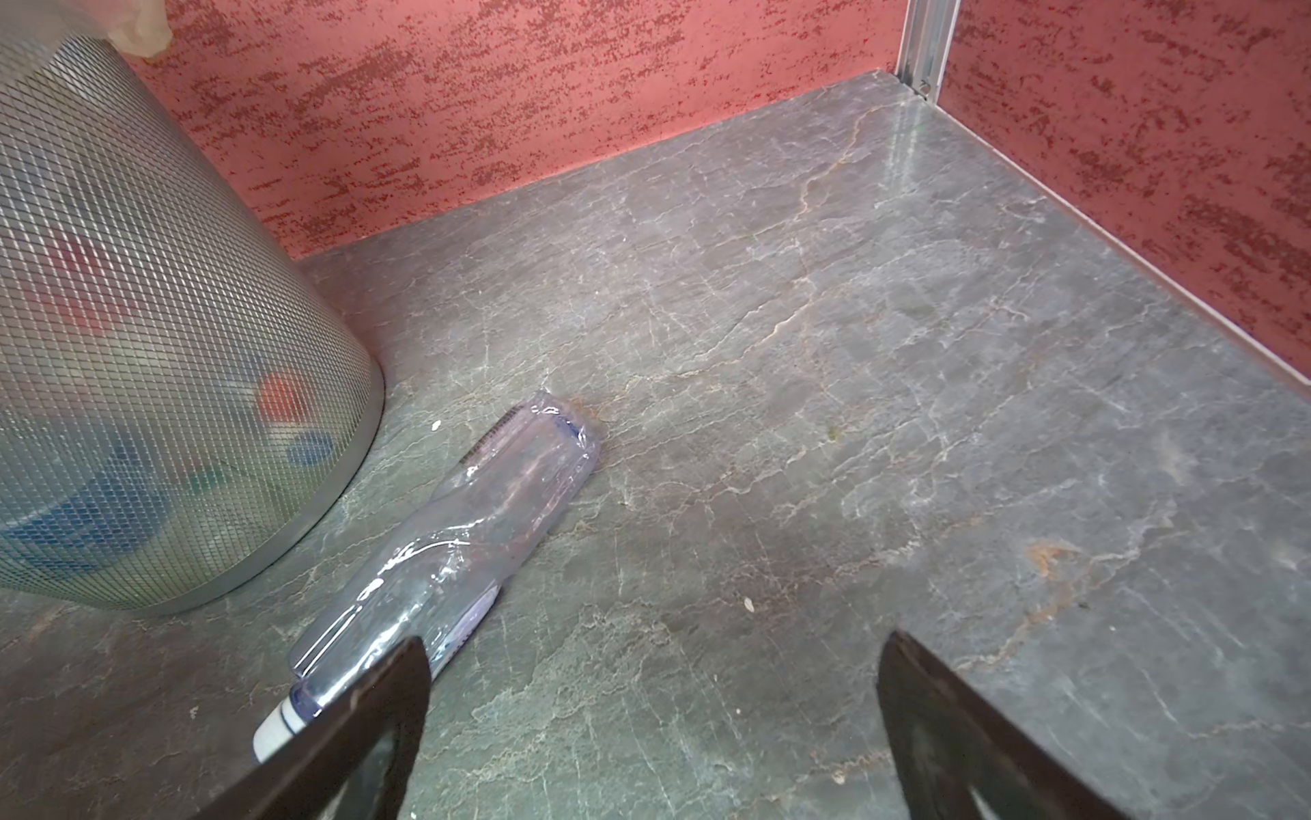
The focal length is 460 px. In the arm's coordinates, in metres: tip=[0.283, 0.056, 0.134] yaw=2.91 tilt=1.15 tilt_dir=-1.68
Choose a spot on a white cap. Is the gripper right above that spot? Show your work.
White cap: at (284, 715)
Going straight down, the gripper lands at: (720, 726)
Offset right in the image ≈ -0.170 m
Offset up in the image ≈ 0.004 m
Image right, in the arm's axes = (cos(yaw), sin(yaw)) = (cos(2.91), sin(2.91)) = (-0.973, 0.230)
Image up, in the arm's axes = (-sin(yaw), cos(yaw)) = (-0.230, -0.973)
Move = offset right × image right + offset up × image up = -0.170 × (-0.973, 0.230) + 0.004 × (-0.230, -0.973) = (0.164, -0.043) m
New position = tip + move = (0.283, 0.056) + (0.164, -0.043) = (0.447, 0.013) m
Distance to move = √(0.164² + (-0.043)²) = 0.170 m
Lined up (within 0.02 m)? 0.170 ≥ 0.02, so no
